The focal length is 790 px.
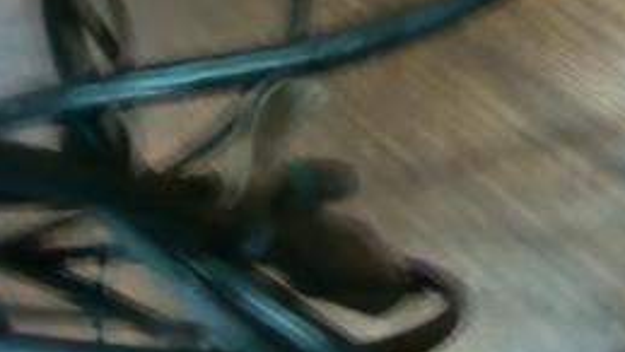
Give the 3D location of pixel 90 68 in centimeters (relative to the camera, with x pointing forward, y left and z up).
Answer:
(32.5, 8.6, 4.3)

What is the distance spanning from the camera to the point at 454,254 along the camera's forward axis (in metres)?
0.23

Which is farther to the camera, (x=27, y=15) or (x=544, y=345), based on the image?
(x=27, y=15)

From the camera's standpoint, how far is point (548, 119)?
213 millimetres

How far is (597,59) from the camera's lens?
204 millimetres

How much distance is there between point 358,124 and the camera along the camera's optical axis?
25.0cm

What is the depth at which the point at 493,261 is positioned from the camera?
0.22 meters

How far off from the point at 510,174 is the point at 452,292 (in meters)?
0.04

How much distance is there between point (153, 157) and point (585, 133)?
164 millimetres

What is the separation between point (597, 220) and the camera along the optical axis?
20.4 centimetres

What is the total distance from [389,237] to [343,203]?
0.78 inches

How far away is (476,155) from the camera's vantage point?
226mm

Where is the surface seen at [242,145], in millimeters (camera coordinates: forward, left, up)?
(278, 23, 11)

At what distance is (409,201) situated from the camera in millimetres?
239

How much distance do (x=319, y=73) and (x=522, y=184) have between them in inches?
3.10

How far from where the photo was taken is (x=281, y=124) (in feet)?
0.88

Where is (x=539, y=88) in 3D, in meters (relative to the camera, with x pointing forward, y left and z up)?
(0.214, -0.064, 0.025)

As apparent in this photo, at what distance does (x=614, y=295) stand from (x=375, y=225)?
7.6cm

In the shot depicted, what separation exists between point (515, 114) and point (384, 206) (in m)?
0.05

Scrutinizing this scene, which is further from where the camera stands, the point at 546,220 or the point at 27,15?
the point at 27,15
